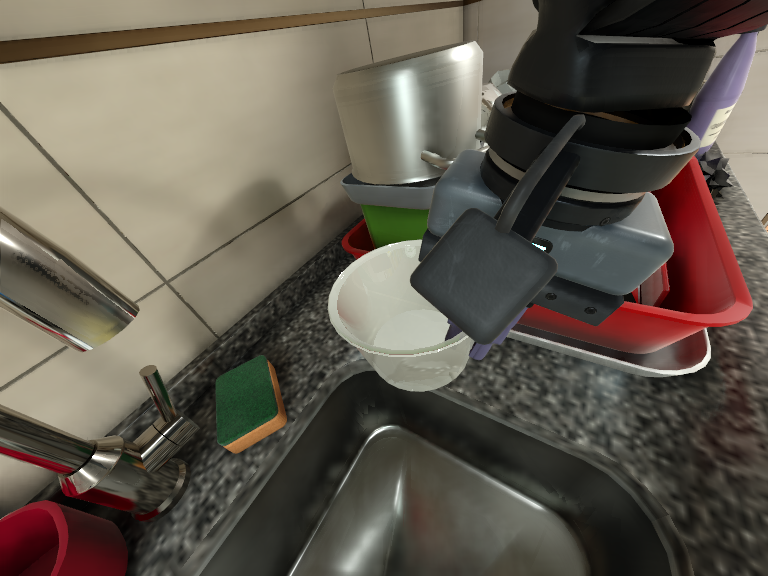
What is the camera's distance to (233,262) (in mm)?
384

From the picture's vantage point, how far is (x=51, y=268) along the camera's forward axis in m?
0.088

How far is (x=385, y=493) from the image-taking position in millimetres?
407

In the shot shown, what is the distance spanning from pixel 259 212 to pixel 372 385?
1.007 ft

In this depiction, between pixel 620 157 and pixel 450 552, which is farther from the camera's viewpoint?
pixel 450 552

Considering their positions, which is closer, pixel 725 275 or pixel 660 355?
pixel 725 275

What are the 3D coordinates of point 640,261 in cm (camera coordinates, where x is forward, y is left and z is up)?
(10.5, -9.8, 1.0)

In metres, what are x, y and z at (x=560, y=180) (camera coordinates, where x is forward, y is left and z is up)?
(0.079, -0.051, 0.031)

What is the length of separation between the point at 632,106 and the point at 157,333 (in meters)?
0.438

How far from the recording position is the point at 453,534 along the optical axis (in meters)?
0.360

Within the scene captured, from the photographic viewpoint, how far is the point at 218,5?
0.304 metres

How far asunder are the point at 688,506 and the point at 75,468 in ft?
1.567

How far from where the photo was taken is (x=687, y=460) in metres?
0.228

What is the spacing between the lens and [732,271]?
247 millimetres

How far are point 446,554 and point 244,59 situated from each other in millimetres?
672

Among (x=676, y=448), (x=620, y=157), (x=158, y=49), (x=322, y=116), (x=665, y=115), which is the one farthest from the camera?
(x=322, y=116)

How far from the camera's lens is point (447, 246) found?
62mm

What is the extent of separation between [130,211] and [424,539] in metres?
0.526

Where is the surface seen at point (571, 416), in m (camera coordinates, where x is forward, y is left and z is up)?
(0.268, -0.184, -0.126)

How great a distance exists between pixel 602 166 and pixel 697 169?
0.496 metres

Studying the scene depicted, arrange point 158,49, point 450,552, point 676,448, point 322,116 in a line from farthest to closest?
1. point 322,116
2. point 450,552
3. point 158,49
4. point 676,448

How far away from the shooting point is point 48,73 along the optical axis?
0.221 metres

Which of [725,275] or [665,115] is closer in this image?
[665,115]
